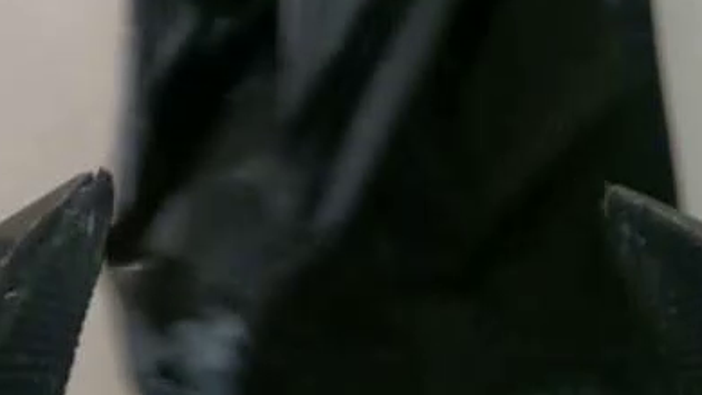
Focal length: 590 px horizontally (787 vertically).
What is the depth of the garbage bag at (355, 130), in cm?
34.6
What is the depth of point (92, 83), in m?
0.503
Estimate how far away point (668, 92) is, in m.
0.353
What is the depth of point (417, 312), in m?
0.350
